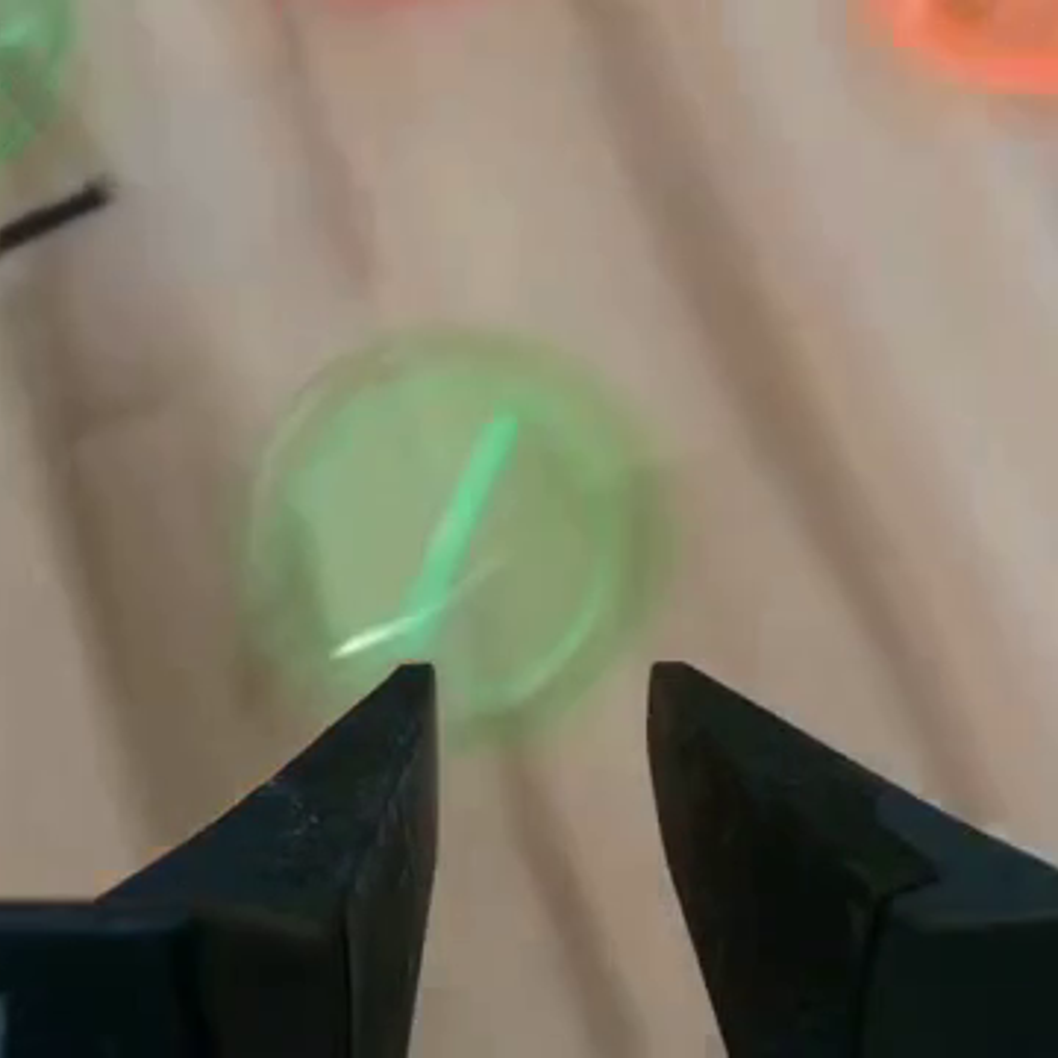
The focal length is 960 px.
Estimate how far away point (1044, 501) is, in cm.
33.6
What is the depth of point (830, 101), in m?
0.386
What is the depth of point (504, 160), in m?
0.394
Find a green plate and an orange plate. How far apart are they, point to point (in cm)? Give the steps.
Green plate: at (459, 524), depth ≈ 35.6 cm
Orange plate: at (1021, 45), depth ≈ 38.3 cm
Difference in the image plane ≈ 29.9 cm
Depth difference = 38.3 - 35.6 = 2.7 cm
Total distance = √(difference in the image plane² + depth difference²) = √(29.9² + 2.7²) = 30.0 cm
